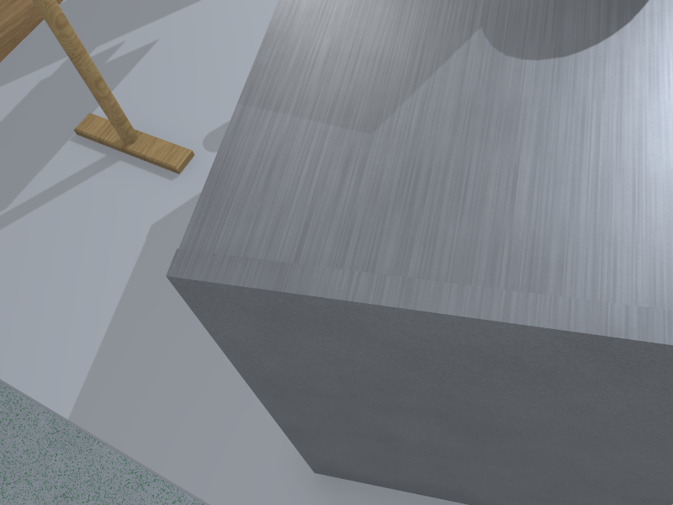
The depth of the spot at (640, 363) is 236 mm.
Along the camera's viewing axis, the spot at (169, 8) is 901 mm out.
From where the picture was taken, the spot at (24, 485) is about 1302 mm away.
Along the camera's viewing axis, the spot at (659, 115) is 270 mm out.
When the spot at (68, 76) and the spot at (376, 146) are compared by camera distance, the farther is the spot at (68, 76).
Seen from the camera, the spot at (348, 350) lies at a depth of 290 mm.
